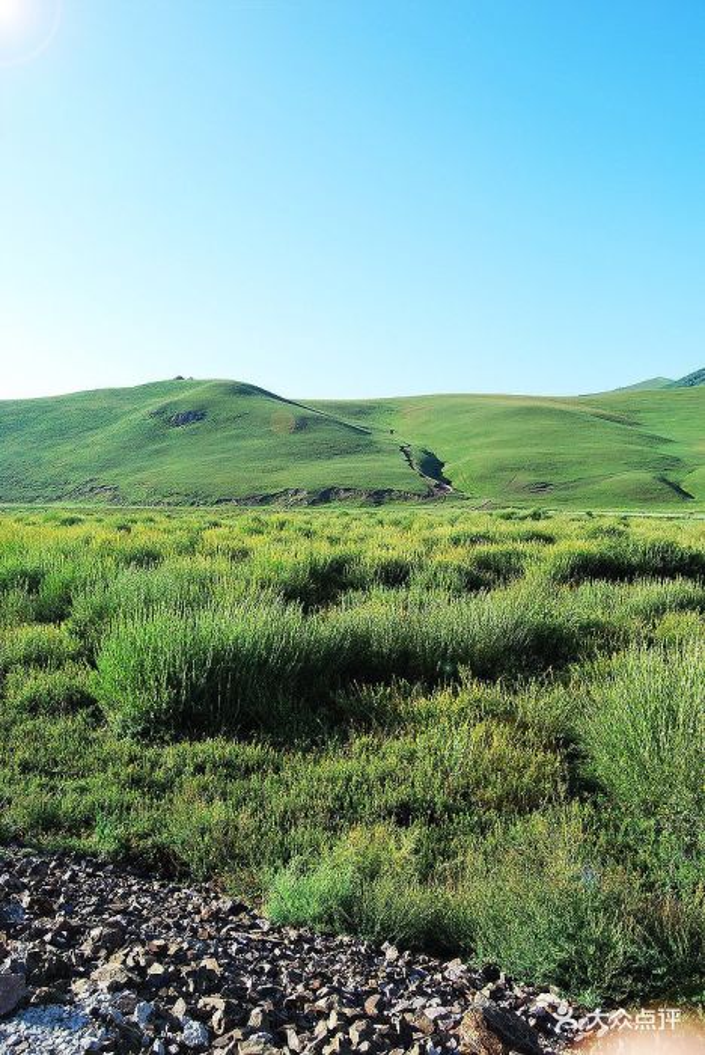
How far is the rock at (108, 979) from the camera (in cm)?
354.5
